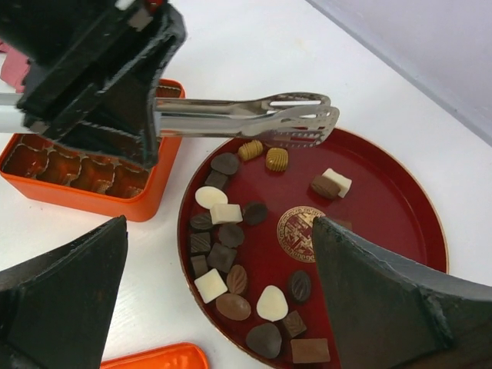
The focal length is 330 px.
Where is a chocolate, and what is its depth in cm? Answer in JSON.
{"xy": [263, 337], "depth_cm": 32.5}
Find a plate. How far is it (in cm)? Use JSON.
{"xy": [385, 209], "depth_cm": 41.1}
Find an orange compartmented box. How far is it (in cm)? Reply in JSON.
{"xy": [93, 184], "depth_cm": 40.4}
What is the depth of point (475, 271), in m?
0.380
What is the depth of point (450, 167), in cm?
44.6
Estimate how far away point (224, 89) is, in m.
0.509
